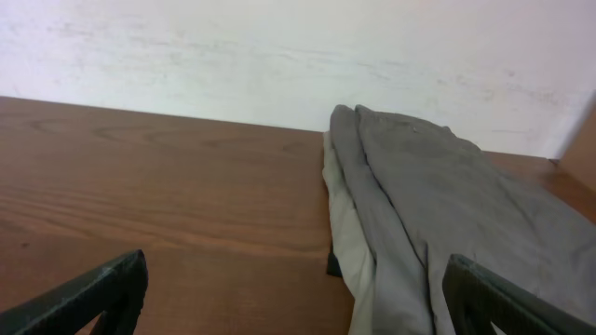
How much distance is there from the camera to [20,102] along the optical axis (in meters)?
0.586

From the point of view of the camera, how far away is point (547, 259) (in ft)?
1.001

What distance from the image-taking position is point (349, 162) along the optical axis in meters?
0.402

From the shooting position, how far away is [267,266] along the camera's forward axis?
0.306 meters

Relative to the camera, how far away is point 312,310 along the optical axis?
0.270 m

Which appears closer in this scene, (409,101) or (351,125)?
(351,125)

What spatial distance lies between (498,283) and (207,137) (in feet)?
1.706

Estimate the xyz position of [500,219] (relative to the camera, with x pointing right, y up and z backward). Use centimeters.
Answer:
(23.0, -5.9, -33.5)

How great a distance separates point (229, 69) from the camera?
573 mm

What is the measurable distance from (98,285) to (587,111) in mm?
816

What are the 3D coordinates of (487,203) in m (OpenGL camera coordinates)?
(0.227, -0.044, -0.354)

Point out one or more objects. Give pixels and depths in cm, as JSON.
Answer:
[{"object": "grey shorts", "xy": [438, 205], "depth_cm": 33.1}, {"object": "white wall", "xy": [278, 56], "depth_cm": 55.8}]

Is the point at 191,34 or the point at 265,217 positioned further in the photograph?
the point at 191,34

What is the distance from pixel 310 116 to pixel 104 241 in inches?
16.50

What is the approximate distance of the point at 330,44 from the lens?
1.785 ft

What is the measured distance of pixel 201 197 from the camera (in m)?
0.392

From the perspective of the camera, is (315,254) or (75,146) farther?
(75,146)

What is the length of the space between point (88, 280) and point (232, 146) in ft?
1.513
